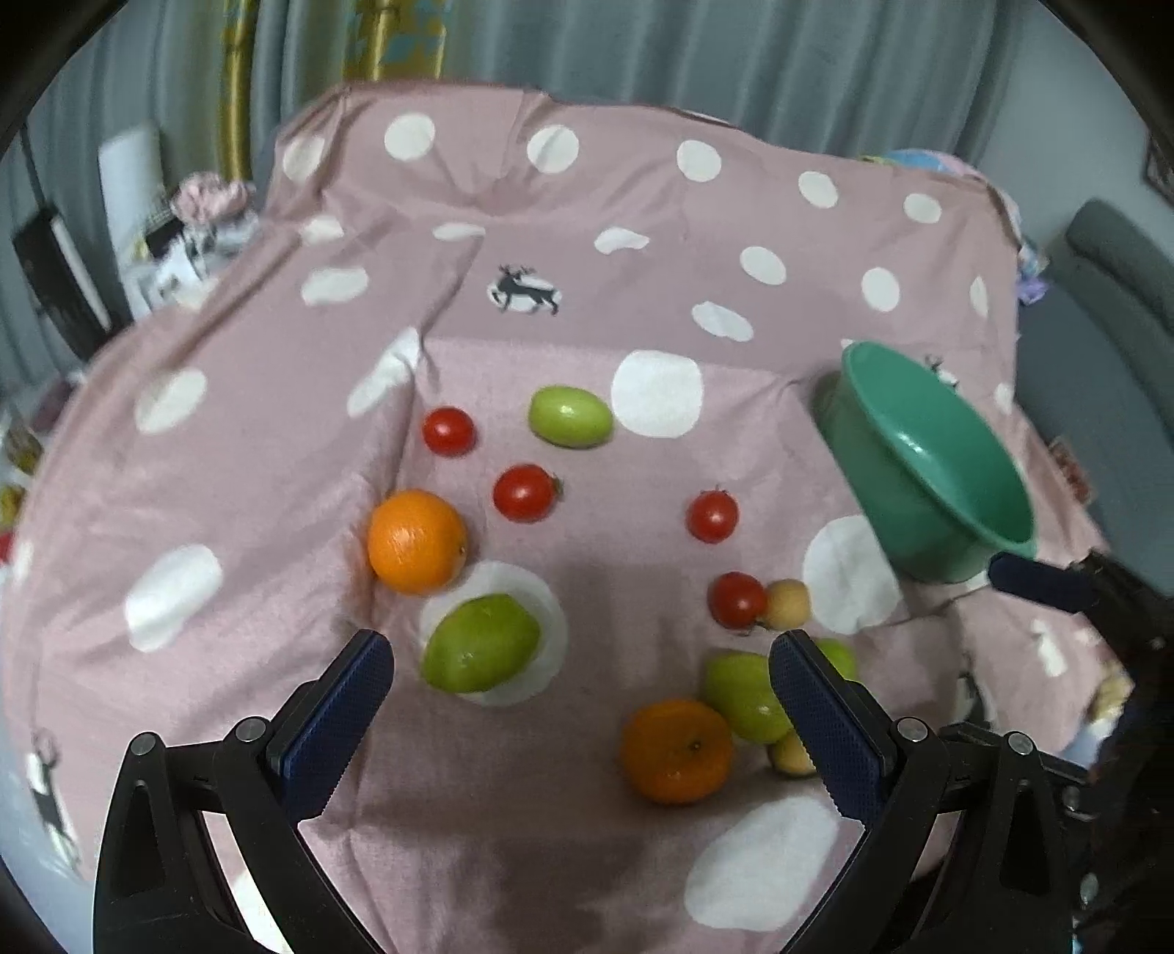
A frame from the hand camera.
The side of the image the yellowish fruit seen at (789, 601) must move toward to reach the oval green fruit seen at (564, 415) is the left.
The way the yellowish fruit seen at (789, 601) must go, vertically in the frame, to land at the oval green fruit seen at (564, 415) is up.
